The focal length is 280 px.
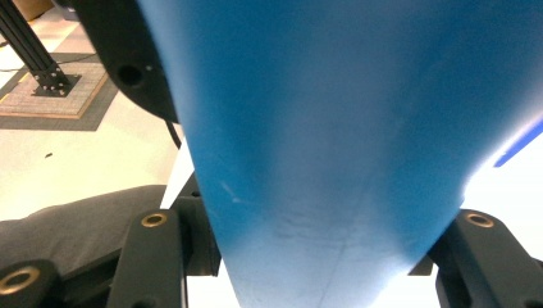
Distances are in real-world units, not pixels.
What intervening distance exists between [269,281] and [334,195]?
3.9 cm

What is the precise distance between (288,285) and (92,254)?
0.366m

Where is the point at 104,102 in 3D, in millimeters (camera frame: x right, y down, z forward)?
(-822, -260, 1367)

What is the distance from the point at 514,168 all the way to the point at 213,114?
39.8 centimetres

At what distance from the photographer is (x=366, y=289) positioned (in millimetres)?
74

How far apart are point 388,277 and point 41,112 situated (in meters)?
1.646

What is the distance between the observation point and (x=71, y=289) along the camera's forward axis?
0.063 meters

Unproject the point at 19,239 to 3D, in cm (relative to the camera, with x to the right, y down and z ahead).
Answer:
(-30.9, 10.4, 34.1)

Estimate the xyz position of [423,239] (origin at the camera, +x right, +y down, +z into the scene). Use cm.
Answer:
(3.5, 1.9, 6.3)

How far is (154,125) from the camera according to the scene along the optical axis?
1.275 meters

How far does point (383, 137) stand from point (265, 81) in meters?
0.022

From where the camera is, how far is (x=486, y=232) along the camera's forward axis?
0.067m

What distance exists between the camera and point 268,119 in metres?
0.046

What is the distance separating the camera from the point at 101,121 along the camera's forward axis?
128.5 cm

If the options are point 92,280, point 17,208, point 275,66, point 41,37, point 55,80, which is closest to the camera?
point 275,66

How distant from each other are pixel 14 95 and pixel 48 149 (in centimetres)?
44.0

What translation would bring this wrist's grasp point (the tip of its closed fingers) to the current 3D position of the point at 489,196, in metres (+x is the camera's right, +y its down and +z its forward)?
(0.226, 0.037, 0.182)

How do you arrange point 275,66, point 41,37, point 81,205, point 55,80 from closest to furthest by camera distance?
point 275,66
point 81,205
point 55,80
point 41,37

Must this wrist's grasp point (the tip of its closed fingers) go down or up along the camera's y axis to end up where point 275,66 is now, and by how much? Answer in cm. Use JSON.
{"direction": "up", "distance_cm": 2.1}

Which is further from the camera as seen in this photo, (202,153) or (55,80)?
(55,80)

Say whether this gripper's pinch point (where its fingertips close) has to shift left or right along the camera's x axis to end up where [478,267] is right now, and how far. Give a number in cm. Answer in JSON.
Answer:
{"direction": "right", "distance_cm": 3.5}

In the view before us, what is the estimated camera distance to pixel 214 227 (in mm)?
67

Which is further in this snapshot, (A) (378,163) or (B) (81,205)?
(B) (81,205)

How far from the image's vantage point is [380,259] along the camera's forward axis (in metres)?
0.064

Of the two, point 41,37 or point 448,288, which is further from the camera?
point 41,37

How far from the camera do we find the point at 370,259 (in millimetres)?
63

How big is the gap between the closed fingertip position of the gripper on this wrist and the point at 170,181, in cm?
22.6
